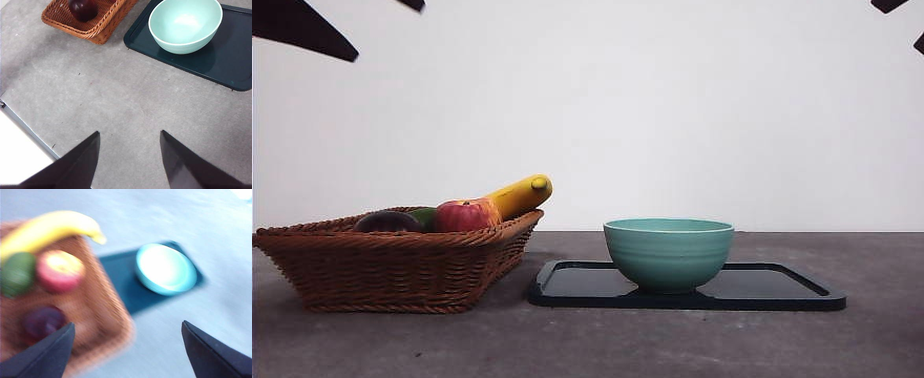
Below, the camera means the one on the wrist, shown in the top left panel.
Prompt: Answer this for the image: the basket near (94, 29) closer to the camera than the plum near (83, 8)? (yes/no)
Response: Yes

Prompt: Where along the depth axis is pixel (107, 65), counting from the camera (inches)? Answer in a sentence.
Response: Looking through the camera, pixel (107, 65) is about 15.1 inches away.

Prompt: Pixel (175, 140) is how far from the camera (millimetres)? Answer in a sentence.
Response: In camera coordinates, pixel (175, 140) has a depth of 105 millimetres.

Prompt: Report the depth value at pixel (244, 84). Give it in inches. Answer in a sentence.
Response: Pixel (244, 84) lies at roughly 11.0 inches from the camera.

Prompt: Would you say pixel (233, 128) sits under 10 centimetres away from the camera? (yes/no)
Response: No

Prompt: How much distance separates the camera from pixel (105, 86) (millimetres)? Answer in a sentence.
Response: Relative to the camera, pixel (105, 86) sits at a depth of 360 millimetres.

